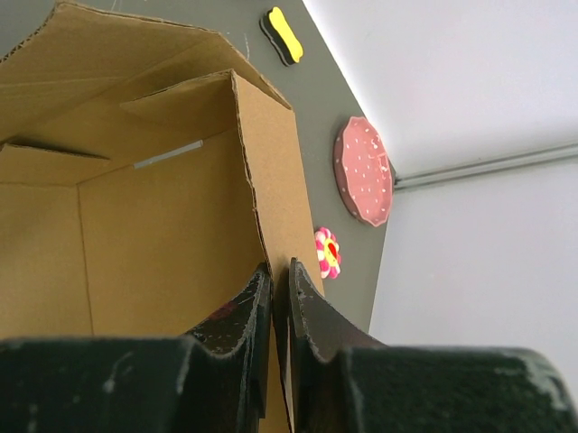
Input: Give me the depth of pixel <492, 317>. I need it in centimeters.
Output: 54.7 centimeters
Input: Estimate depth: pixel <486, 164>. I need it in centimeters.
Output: 73.2 centimeters
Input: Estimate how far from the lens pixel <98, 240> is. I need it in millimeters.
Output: 237 millimeters
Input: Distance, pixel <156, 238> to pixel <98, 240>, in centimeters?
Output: 5.5 centimeters
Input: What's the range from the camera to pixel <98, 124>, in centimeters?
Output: 17.0 centimeters
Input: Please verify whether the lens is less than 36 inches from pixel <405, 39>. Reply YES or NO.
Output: YES
